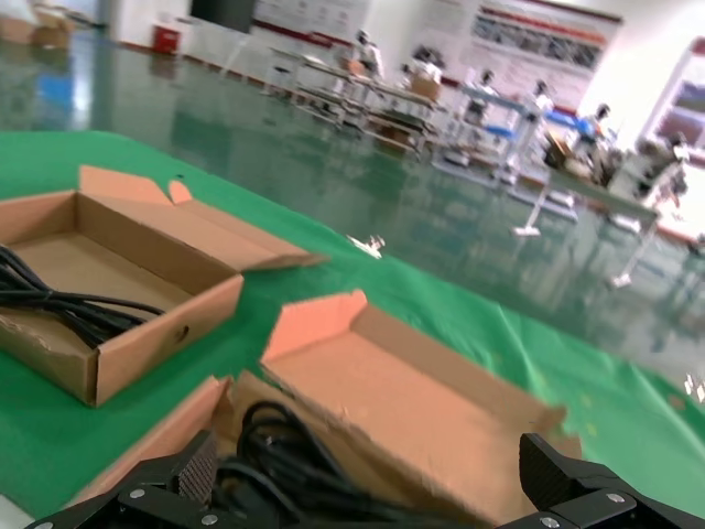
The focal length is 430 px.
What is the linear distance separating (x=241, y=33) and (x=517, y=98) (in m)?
3.26

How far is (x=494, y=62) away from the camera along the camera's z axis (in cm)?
413.9

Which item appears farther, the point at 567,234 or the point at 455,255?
the point at 567,234

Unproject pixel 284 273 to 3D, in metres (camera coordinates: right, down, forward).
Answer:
(-0.093, 0.010, 0.579)

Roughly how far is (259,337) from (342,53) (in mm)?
4879

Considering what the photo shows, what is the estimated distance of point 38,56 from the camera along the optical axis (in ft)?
13.07

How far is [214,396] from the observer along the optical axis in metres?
0.32

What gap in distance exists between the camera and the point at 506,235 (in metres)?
3.25

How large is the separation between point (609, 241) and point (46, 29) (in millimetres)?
5694

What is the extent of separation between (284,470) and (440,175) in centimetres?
412.3

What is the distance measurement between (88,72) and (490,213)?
3912 mm

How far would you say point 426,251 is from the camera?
8.613 feet

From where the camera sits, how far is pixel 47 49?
4.30 m

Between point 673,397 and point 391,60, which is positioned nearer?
point 673,397

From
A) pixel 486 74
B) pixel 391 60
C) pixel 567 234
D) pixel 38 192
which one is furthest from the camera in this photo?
pixel 391 60

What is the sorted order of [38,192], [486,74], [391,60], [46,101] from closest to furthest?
[38,192] → [46,101] → [486,74] → [391,60]

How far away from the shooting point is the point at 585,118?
12.206ft

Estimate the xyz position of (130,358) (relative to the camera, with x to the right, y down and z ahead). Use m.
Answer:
(-0.174, 0.072, 0.332)

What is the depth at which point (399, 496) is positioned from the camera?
0.994ft

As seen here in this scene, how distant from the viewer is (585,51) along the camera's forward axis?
3831 millimetres

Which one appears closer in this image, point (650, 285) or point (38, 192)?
point (38, 192)

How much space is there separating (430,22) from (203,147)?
8.940ft

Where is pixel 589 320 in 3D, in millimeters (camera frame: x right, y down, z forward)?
(1311, 300, 2388)
